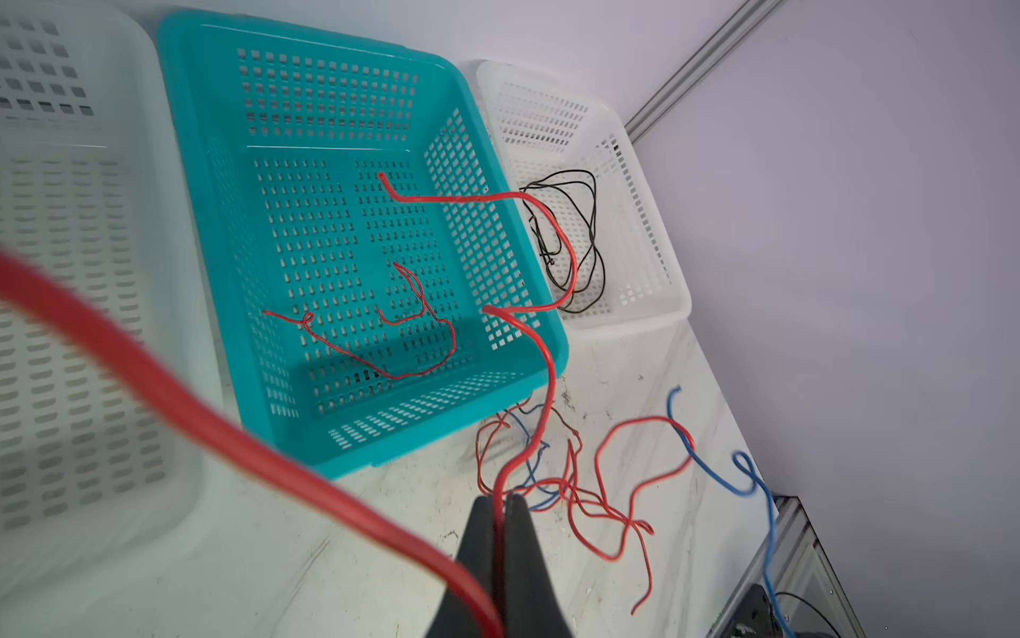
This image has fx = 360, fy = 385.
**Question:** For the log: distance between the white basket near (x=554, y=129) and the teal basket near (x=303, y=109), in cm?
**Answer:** distance from the white basket near (x=554, y=129) to the teal basket near (x=303, y=109) is roughly 35.9 centimeters

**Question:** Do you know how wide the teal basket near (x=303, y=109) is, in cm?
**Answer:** The physical width of the teal basket near (x=303, y=109) comes out to 26.2 centimeters.

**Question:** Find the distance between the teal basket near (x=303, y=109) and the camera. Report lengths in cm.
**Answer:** From the lens, the teal basket near (x=303, y=109) is about 36.4 centimeters away.

